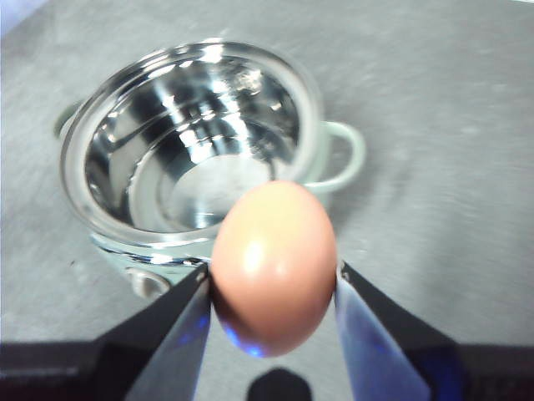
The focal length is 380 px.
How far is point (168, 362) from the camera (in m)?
0.086
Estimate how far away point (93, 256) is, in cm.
44.0
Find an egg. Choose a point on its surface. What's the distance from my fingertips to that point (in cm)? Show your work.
Where the fingertips would meet: pixel (273, 271), depth ≈ 13.4 cm
Egg: pixel (273, 256), depth ≈ 10.6 cm
Forward = object depth - fingertip depth = 10.6 - 13.4 = -2.8 cm
Right of the fingertips ≈ 0.0 cm
Down from the fingertips ≈ -1.0 cm
Total distance = √(forward² + right² + down²) = √((-2.8)² + 0.0² + (-1.0)²) = 3.0 cm
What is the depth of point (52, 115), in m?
0.585
